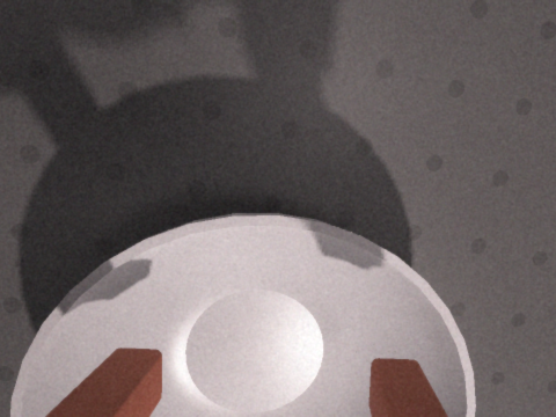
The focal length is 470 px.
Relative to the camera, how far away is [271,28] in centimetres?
17.1

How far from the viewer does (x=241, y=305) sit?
7.53 inches

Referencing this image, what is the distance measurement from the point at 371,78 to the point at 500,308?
0.388ft

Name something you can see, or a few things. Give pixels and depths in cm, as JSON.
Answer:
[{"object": "bowl", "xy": [251, 322], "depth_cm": 19.3}]

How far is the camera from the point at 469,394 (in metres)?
0.150

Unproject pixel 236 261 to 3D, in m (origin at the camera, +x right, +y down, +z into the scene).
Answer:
(-0.016, 0.020, 0.182)

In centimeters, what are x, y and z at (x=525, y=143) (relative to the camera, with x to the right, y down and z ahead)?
(10.2, -2.7, 18.6)

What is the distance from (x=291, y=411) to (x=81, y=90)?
15.5cm

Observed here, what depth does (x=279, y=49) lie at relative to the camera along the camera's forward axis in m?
0.173

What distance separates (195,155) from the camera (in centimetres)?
18.0

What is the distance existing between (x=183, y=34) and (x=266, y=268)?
9.3 centimetres

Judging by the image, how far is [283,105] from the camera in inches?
6.99

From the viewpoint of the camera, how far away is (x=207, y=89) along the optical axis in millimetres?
175

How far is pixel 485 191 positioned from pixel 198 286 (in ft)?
0.409

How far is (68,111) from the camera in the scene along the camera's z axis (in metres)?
0.174
